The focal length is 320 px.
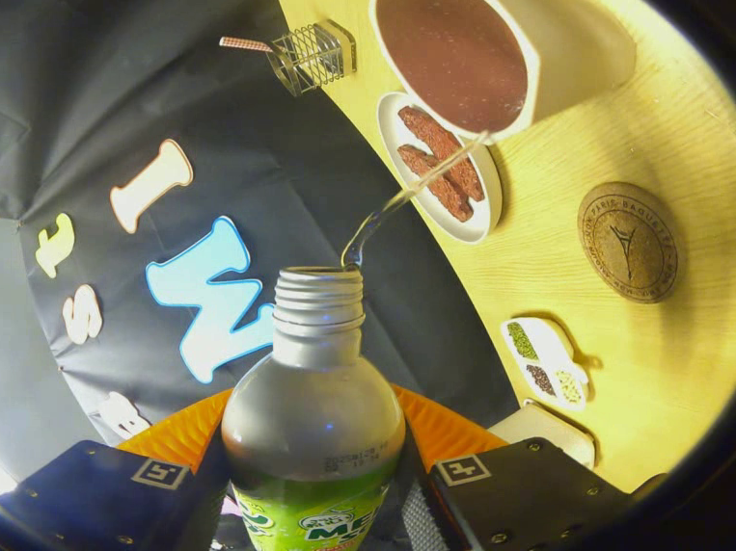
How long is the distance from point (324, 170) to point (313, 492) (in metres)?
0.62

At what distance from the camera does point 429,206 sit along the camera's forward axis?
0.42m

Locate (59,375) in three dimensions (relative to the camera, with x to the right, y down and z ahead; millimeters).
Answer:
(-1089, 453, 674)

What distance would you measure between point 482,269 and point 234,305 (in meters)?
0.48

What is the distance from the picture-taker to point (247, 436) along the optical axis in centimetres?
8.4

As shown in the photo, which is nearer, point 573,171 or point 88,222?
point 573,171

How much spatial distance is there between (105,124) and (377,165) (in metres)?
0.82

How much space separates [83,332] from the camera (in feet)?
2.13

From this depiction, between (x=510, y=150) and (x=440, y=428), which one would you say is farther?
(x=510, y=150)

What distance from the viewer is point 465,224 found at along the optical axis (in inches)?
14.29

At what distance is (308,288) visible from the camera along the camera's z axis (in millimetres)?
93

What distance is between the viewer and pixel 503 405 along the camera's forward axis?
0.61m

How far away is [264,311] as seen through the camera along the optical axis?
61.1 cm

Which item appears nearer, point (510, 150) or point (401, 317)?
point (510, 150)

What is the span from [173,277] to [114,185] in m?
0.38

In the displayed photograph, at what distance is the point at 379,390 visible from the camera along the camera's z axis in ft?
0.34

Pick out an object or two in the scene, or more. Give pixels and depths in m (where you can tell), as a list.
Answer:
- small plate [396, 119]: 0.343 m
- thin stream [416, 193]
- bottle [311, 444]: 0.082 m
- cup [506, 49]
- coaster [629, 242]
- table [661, 134]

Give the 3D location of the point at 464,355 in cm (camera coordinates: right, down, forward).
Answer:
(20.0, 18.6, 60.6)
